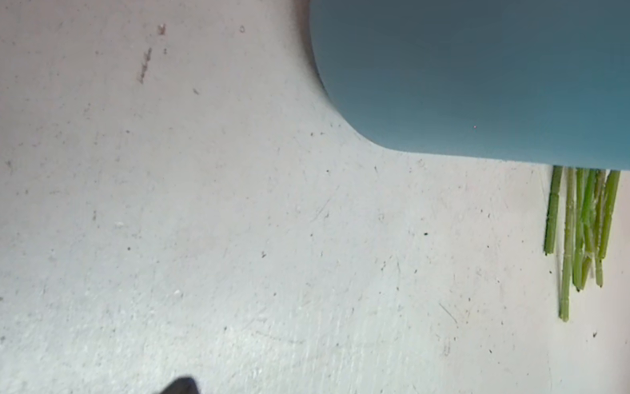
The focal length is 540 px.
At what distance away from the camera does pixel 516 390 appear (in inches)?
13.22

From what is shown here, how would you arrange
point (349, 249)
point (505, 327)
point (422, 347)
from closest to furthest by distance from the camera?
point (349, 249) → point (422, 347) → point (505, 327)

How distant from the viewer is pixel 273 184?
0.208 metres

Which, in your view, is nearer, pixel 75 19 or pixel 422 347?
pixel 75 19

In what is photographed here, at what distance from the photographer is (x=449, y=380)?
292 mm

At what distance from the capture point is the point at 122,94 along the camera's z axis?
17.4 centimetres

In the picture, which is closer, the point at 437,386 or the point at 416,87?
the point at 416,87

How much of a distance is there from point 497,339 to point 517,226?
0.062m

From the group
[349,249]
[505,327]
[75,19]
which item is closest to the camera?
[75,19]

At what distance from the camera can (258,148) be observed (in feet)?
0.661

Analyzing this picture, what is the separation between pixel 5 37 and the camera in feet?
0.510

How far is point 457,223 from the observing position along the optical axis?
10.81 inches

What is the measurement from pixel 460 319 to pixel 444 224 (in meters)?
0.053

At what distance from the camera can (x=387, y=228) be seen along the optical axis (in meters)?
0.246

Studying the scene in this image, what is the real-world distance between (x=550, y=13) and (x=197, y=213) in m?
0.128

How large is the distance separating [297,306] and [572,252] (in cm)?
21.0

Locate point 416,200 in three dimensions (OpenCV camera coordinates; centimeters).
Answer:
(4.8, 0.2, 25.4)

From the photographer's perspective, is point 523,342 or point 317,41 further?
point 523,342

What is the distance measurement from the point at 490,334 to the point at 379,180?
0.428 ft

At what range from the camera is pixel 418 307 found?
267 mm

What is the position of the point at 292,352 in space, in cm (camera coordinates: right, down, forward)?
(-0.6, 5.5, 22.8)

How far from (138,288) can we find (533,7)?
141 mm

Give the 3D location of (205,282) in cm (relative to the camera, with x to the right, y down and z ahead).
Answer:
(-3.3, 2.5, 20.1)
